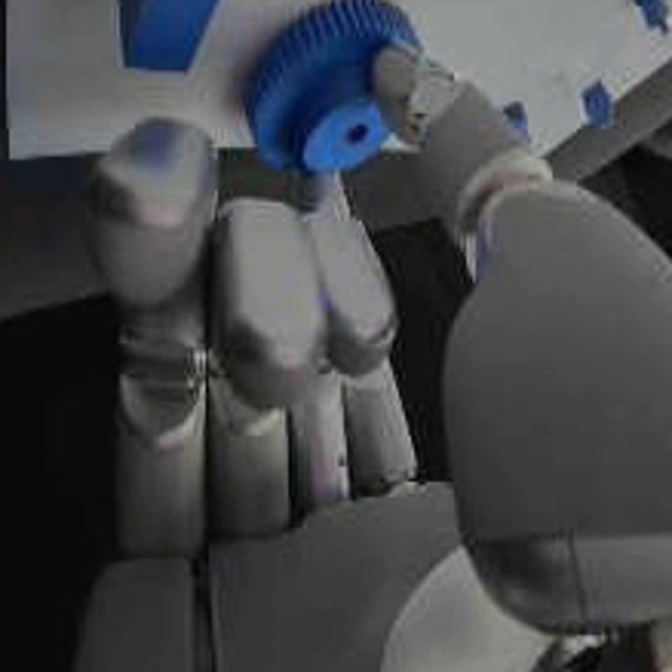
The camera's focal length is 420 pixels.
Relative to the camera, the point at [115, 56] sits at a depth of nine centimetres.
Seen from the camera, the point at [75, 151] lies at a depth of eleven centimetres.
In this image, the depth of the point at [624, 32] is roughly seventeen centimetres.
The distance from the camera to the point at [231, 139] is fourteen centimetres.
The Euclidean distance from the point at [231, 139] to the point at [271, 127] measures three centimetres.
Depth comparison of the point at [599, 32] and the point at [563, 102]: the farther is the point at [563, 102].
The distance from the camera to the point at [271, 127] comes out to twelve centimetres.
The point at [75, 151] and the point at [599, 32] are twenty-four centimetres apart.
